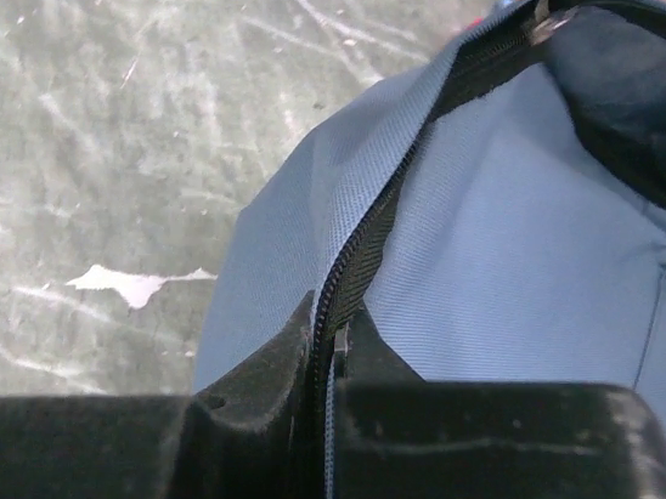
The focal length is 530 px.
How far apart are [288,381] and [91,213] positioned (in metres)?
0.193

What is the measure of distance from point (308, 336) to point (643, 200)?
9.61 inches

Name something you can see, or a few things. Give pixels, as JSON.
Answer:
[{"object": "black zipper", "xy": [379, 232]}]

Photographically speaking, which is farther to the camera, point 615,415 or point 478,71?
point 478,71

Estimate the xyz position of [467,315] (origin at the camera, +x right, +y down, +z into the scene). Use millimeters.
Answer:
(54, 26, 208)

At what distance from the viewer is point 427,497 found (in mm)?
30

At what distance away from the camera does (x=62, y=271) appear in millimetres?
235

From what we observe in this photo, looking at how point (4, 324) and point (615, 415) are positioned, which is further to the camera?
point (4, 324)

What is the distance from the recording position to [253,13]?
29.0 cm

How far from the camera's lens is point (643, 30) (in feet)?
0.697

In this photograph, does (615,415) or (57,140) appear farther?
(57,140)

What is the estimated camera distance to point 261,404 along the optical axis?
0.073 m

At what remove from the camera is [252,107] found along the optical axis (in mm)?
280

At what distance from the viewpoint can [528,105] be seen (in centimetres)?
24.7

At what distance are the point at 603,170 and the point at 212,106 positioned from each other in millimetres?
207

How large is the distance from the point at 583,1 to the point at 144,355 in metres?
0.222

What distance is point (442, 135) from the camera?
0.676 ft

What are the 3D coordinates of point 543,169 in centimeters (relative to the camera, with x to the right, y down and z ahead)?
(10.1, -3.8, 24.6)
